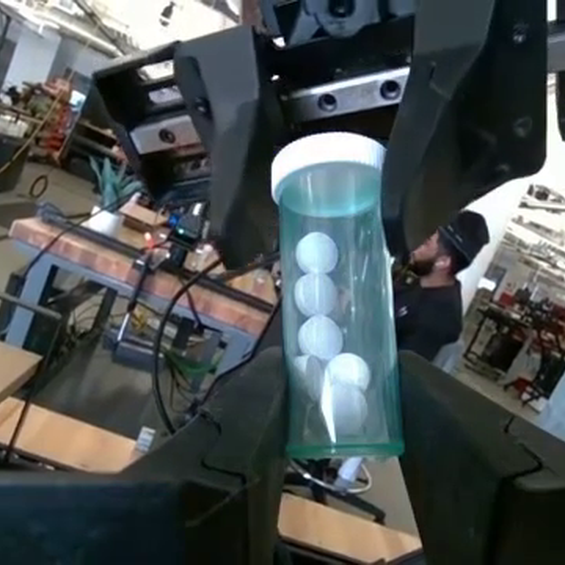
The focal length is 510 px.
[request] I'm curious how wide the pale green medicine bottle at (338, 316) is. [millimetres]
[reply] About 22 mm
